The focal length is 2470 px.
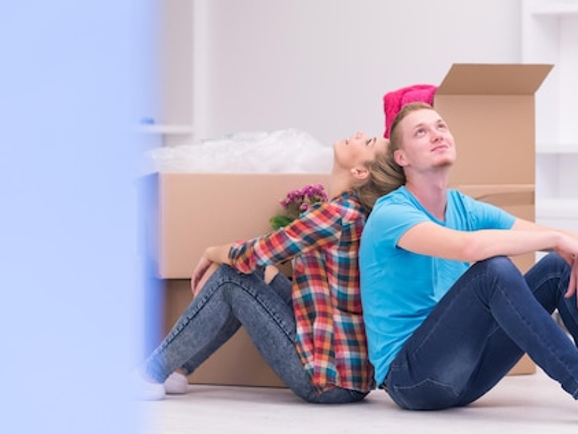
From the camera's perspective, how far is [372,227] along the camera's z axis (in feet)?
16.0

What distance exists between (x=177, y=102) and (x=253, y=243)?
526 centimetres

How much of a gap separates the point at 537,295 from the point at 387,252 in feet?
1.00

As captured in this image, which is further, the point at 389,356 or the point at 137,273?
the point at 389,356

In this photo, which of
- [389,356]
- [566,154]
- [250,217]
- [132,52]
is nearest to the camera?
[132,52]

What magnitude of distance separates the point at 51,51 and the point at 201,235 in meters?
3.94

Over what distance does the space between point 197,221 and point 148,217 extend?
0.39 feet

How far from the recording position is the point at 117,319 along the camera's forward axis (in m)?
1.84

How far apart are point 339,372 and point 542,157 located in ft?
12.8

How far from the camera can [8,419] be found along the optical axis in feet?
6.10

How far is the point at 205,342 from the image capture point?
5228mm

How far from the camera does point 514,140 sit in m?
5.97

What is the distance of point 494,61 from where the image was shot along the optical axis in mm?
9141

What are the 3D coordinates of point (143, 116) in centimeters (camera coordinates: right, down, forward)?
(-11, -7, 181)

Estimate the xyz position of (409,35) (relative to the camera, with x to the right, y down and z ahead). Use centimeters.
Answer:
(47, -70, 955)

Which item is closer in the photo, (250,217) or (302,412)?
(302,412)

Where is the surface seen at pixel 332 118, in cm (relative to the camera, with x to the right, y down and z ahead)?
(17, -39, 980)

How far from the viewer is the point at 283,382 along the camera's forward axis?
565cm

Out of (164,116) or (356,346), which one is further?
(164,116)

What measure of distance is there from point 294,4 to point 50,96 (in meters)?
8.21

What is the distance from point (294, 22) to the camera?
10.00 meters

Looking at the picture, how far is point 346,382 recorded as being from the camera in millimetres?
5103

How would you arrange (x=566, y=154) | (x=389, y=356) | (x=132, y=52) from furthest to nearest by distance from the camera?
(x=566, y=154) > (x=389, y=356) > (x=132, y=52)
